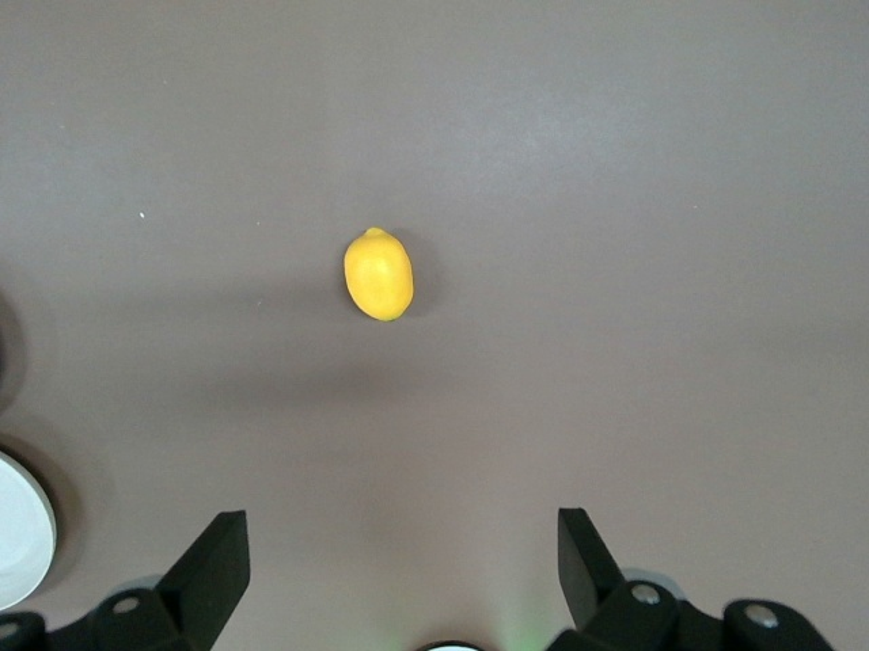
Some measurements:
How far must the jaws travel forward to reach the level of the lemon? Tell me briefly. About 33.4 centimeters along the axis.
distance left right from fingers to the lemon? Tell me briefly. It comes to 4.1 centimeters to the left.
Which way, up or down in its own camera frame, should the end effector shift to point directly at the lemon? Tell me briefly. Shift up, then it points at the lemon.
